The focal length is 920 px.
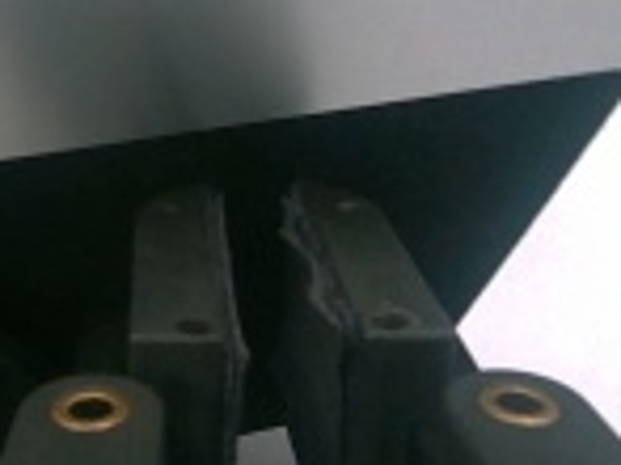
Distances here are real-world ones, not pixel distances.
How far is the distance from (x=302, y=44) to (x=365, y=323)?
4.1 cm

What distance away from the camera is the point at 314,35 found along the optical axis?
0.107 meters

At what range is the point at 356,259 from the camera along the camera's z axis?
0.089 metres

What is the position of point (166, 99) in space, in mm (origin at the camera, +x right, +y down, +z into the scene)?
(-17, -16, 107)

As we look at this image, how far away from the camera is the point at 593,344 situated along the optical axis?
248 mm

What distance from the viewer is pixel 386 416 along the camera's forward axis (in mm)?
80

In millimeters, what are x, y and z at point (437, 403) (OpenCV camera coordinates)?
(9, 13, 74)

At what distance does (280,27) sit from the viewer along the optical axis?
10.3cm

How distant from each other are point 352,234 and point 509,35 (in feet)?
0.131

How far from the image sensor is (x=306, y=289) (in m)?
0.091

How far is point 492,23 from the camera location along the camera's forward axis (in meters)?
0.115

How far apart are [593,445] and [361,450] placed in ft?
0.064

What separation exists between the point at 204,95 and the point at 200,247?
2.7cm

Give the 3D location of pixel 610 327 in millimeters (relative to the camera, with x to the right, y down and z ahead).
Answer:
(76, 24, 253)

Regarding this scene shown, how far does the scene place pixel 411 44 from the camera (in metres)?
0.113

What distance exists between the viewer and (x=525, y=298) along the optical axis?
25.7 cm

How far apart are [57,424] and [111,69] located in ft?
0.154

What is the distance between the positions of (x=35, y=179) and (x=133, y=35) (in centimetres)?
1.9
